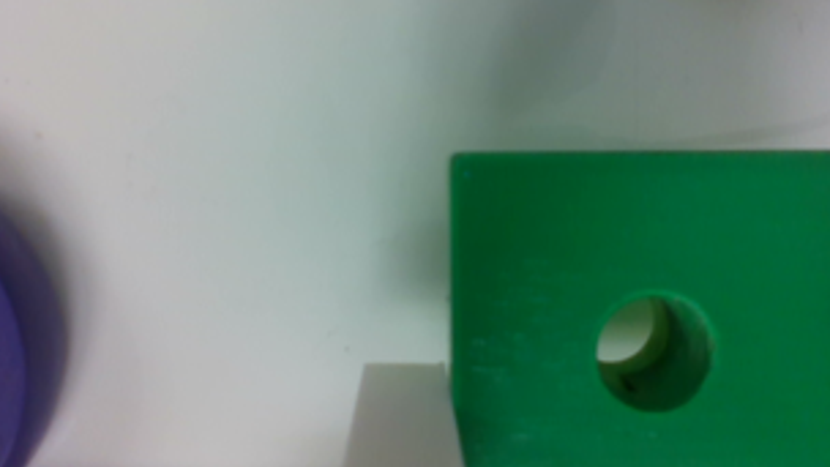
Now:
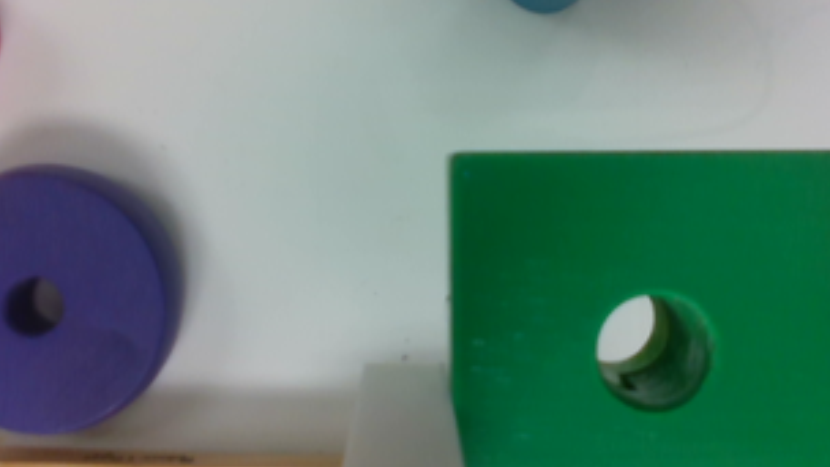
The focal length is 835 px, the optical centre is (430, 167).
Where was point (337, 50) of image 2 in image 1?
[292, 0]
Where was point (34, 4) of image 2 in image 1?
out of view
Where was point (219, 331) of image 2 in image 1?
[118, 404]
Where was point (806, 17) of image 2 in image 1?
out of view
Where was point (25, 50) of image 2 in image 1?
out of view
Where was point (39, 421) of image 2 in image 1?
out of view
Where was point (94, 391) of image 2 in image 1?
out of view
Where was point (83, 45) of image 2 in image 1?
out of view
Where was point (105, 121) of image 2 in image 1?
out of view
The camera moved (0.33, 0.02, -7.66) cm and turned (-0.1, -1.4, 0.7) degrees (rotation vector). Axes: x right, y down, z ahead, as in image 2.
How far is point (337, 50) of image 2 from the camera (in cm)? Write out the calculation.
In image 1: (292, 0)
Lens distortion: small
Without the rotation = (292, 0) rotated by (0.1, 1.4, -0.7) degrees = (311, 1)
Disparity in y = 1 - 50 = -49 px
Pixels from centre = 1 - 167 = -166 px
Depth = (focal length * move down - pixels from centre * move ahead) / disparity = (835 * 0.02 - (-166) * (-7.66)) / (-49) = (16.7 - 1271.56) / (-49) = -1254.86 / (-49) = 25.6 cm
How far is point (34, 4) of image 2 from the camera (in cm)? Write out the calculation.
In image 1: out of view, so can't triangulate
Depth: about 25.4 cm
